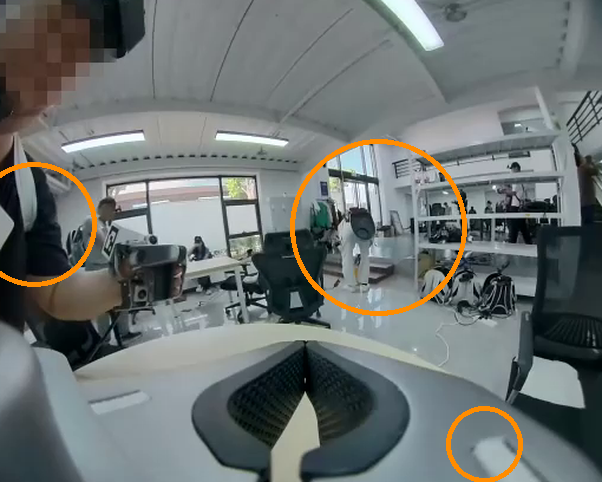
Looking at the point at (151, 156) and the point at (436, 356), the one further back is the point at (151, 156).
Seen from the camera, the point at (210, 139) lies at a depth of 2.95 m.
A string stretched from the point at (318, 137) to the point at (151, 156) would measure 3.42 m.
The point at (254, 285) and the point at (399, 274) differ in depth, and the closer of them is the point at (254, 285).
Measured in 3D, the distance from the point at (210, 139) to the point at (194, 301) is 3.00 m.
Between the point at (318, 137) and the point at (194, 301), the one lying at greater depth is the point at (318, 137).
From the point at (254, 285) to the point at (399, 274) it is 2.53 m.
